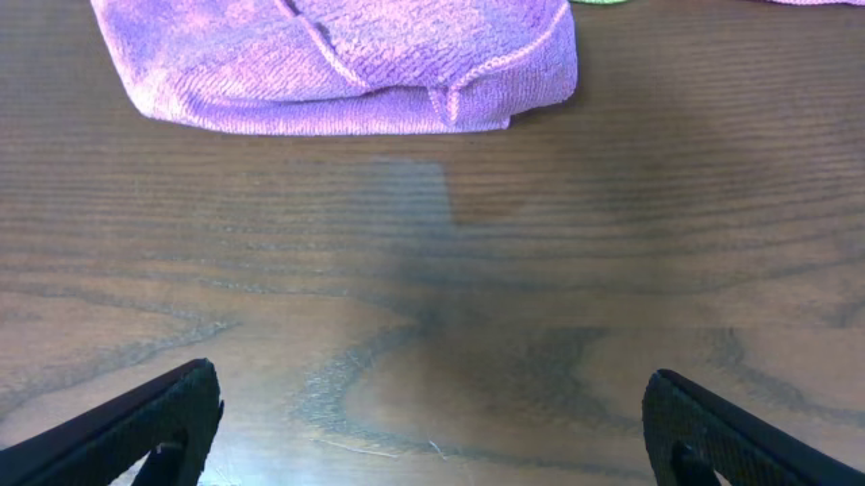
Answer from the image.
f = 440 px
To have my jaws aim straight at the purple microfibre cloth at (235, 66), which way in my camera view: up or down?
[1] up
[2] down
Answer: 1
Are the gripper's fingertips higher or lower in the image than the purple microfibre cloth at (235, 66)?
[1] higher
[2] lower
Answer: 2
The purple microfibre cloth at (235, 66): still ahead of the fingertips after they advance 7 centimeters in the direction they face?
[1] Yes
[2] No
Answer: 1
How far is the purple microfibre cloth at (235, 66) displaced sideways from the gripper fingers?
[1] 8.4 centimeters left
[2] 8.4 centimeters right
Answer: 1
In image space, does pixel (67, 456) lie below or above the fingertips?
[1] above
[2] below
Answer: 2
